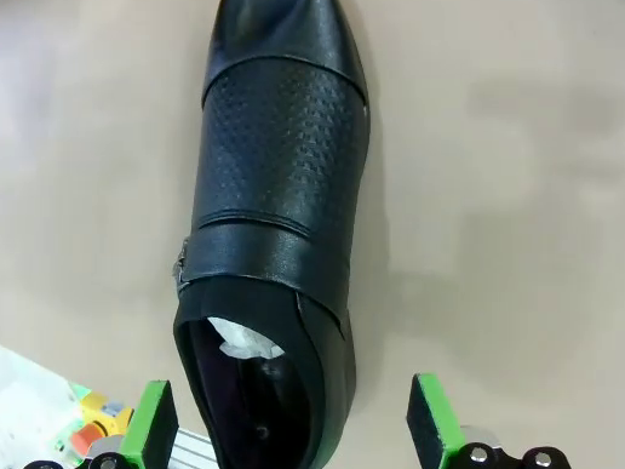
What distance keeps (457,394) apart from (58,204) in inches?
12.47

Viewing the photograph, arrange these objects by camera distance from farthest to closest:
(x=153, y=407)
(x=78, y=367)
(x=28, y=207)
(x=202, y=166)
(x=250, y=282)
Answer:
(x=78, y=367), (x=28, y=207), (x=202, y=166), (x=250, y=282), (x=153, y=407)

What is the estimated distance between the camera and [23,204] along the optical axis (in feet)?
1.064

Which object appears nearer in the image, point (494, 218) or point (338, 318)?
point (338, 318)

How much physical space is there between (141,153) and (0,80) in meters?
0.187

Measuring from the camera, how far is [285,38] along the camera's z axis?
18.2 cm

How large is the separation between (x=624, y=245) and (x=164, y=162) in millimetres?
268

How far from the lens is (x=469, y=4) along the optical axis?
0.185m

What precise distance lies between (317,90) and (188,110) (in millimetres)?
105

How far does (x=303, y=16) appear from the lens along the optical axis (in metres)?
0.180

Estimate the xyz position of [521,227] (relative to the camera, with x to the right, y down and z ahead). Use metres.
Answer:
(0.104, -0.005, 0.203)

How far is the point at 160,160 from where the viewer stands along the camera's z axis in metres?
0.264

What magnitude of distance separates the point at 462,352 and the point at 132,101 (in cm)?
25.2

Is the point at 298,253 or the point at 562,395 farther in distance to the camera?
the point at 562,395

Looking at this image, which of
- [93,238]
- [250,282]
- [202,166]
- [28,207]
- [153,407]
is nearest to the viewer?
[153,407]

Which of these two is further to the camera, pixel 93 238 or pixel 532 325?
pixel 93 238

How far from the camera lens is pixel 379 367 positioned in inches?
9.77

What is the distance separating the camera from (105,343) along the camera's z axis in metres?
0.327

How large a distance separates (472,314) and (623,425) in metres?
0.128

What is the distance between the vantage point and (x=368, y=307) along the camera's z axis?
0.241 metres

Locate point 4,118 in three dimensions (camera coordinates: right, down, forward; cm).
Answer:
(-26.8, -10.7, 31.1)

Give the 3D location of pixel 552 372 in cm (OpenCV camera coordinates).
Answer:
(13.6, 7.5, 21.3)

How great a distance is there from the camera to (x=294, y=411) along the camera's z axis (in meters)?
0.194
